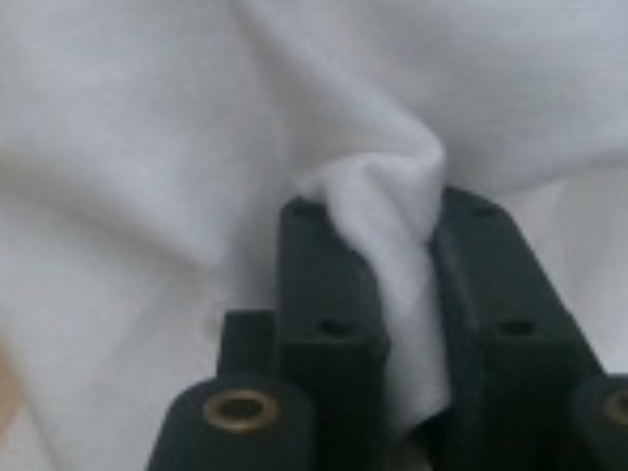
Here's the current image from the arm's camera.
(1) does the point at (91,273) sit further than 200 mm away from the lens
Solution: no
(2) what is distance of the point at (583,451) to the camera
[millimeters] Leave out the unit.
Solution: 67
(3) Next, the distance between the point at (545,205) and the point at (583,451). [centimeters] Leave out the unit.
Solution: 4.7
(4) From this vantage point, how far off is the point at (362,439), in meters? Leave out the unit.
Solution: 0.078
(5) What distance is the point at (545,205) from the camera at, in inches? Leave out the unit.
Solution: 4.3
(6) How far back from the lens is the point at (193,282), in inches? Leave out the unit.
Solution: 4.2
